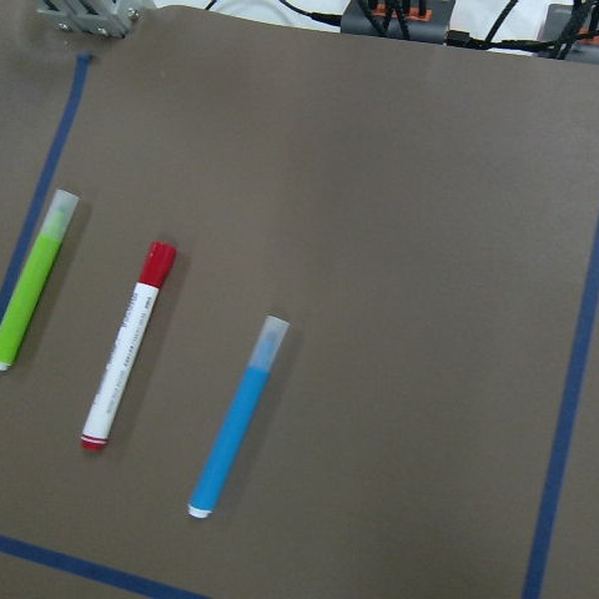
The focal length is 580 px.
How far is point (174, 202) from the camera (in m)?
0.415
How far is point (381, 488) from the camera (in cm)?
35.9
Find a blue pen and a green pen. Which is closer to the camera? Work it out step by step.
Blue pen: pixel (204, 499), depth ≈ 35.9 cm
Green pen: pixel (40, 261), depth ≈ 40.7 cm
Compare the depths: 35.9 < 40.7
Answer: blue pen
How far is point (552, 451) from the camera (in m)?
0.352
